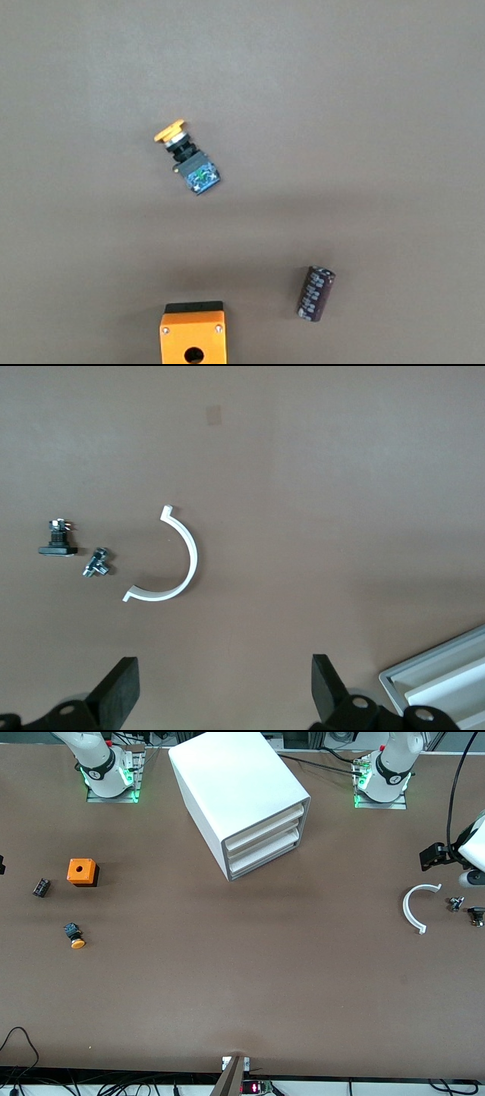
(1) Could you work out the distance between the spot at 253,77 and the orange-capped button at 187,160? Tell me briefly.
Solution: Roughly 4.7 inches in a straight line.
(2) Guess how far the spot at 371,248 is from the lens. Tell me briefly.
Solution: 21.4 inches.
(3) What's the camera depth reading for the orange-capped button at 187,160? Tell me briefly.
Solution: Roughly 19.3 inches from the viewpoint.
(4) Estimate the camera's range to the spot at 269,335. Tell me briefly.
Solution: 21.6 inches or so.
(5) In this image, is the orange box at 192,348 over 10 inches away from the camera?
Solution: yes
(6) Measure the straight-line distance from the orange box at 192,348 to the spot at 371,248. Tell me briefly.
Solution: About 9.7 inches.
